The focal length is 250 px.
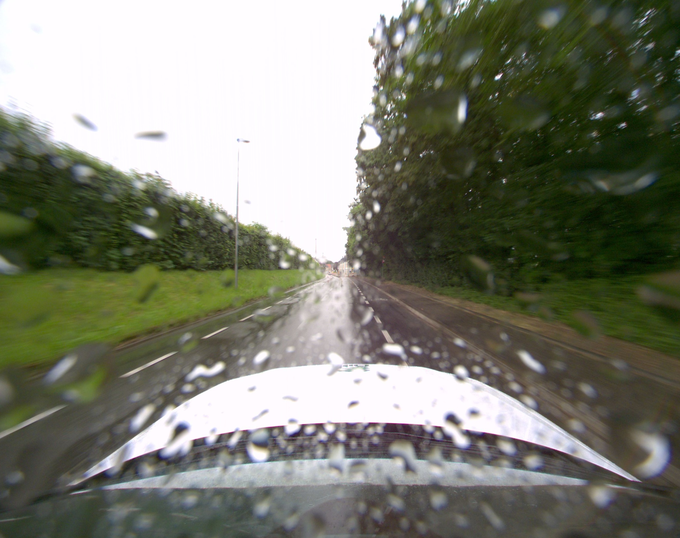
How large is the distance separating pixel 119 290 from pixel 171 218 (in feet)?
16.7

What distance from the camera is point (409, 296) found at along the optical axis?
41.0 feet

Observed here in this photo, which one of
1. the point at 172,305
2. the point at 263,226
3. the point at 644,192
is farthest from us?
the point at 263,226

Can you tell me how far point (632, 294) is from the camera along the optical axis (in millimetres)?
4568

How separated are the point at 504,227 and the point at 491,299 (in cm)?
280

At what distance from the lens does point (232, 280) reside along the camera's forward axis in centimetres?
1444

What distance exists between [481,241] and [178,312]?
32.4 ft

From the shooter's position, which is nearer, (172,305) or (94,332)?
(94,332)

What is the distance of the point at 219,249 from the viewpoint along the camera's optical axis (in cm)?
1587

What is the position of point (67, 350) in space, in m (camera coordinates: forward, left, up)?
(4.34, 4.73, -1.39)

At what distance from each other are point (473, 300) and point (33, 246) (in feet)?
43.1

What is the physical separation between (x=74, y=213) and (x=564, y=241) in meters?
13.3

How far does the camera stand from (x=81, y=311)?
5772 mm

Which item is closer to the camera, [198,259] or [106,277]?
[106,277]

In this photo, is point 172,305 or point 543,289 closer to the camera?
point 543,289

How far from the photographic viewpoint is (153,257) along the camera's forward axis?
10760mm

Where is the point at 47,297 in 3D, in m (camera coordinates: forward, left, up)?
(5.52, 6.44, -0.65)

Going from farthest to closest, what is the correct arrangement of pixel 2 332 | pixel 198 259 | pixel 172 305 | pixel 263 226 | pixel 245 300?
pixel 263 226
pixel 198 259
pixel 245 300
pixel 172 305
pixel 2 332

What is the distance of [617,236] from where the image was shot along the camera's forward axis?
5001 millimetres

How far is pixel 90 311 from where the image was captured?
19.5ft

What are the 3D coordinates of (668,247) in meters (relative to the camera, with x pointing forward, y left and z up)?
(3.96, -5.05, 0.32)

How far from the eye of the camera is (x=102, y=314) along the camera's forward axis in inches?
234

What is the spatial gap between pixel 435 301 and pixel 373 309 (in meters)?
2.90
